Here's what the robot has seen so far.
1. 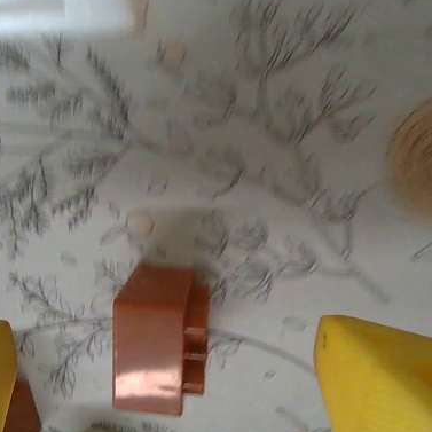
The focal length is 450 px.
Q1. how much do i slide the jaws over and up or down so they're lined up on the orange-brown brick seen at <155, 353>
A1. You'd go 0.2 cm left and 2.2 cm down.

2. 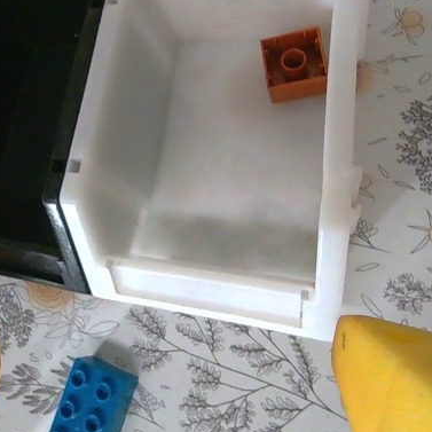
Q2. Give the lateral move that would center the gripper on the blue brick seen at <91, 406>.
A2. 3.6 cm left or so.

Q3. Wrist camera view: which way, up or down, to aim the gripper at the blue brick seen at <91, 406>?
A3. Down, in its own frame.

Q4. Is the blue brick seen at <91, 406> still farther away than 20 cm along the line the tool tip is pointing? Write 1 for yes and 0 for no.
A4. 0

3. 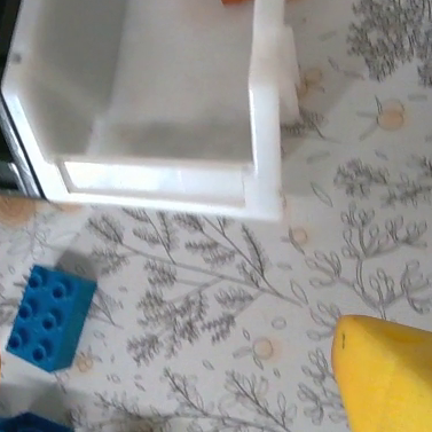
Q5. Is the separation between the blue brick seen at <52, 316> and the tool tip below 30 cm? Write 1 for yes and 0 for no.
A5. 1

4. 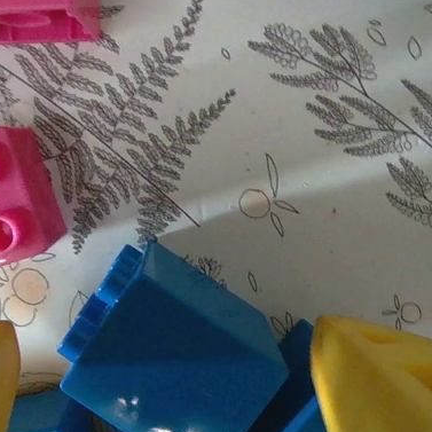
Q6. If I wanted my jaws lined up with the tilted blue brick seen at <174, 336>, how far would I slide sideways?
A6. 0.2 cm right.

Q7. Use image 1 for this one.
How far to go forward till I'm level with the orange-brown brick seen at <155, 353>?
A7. That'd be 1.7 cm.

